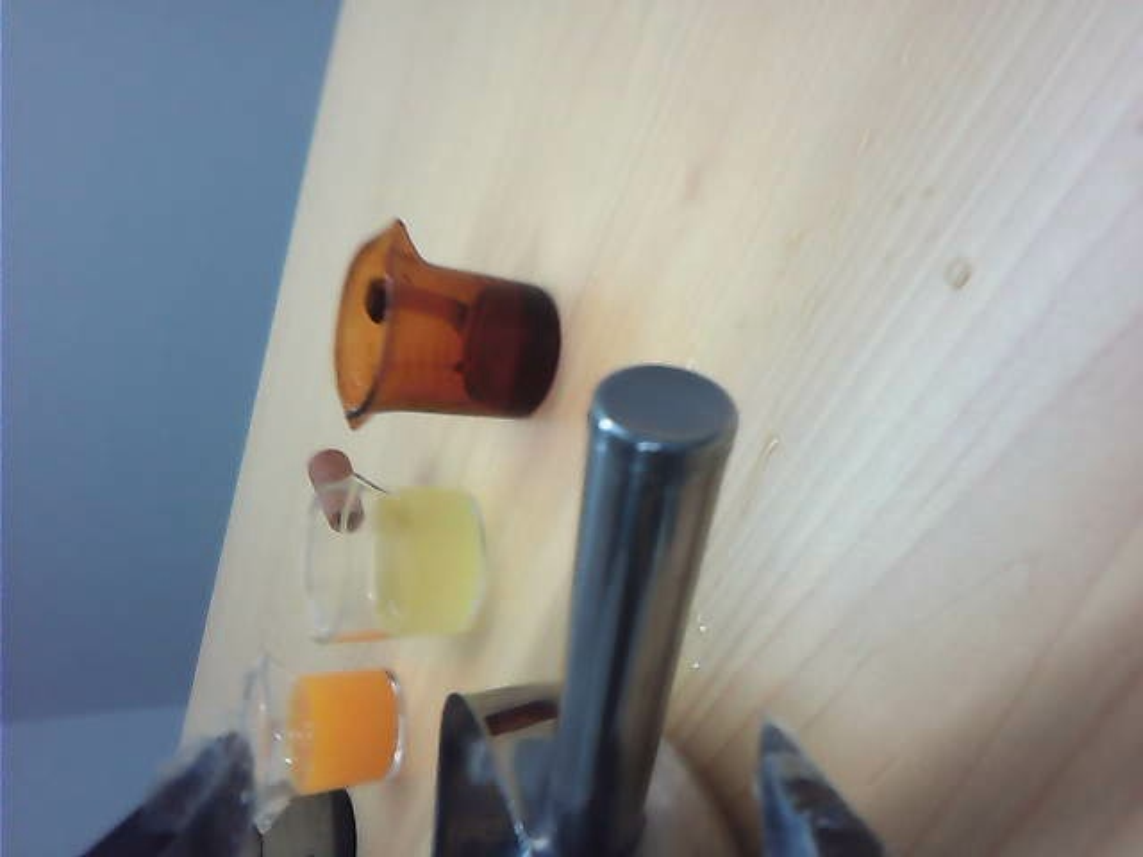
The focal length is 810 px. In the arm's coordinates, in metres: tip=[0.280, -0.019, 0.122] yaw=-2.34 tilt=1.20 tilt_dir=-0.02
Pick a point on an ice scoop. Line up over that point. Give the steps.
Ice scoop: pixel (617, 590)
Where the gripper would land: (993, 703)
Error right in the picture ≈ -0.001 m
Error up in the picture ≈ 0.018 m
Picture right, in the arm's axes = (cos(yaw), sin(yaw)) = (cos(-2.34), sin(-2.34)) = (-0.696, -0.718)
Picture up, in the arm's axes = (-sin(yaw), cos(yaw)) = (0.718, -0.696)
Move = error right × picture right + error up × picture up = -0.001 × (-0.696, -0.718) + 0.018 × (0.718, -0.696) = (0.014, -0.012) m
New position = tip + move = (0.280, -0.019) + (0.014, -0.012) = (0.294, -0.031) m
Length of the move = √(0.014² + (-0.012)²) = 0.018 m
Lined up before the move (within 0.02 m)? 0.018 < 0.02, so yes
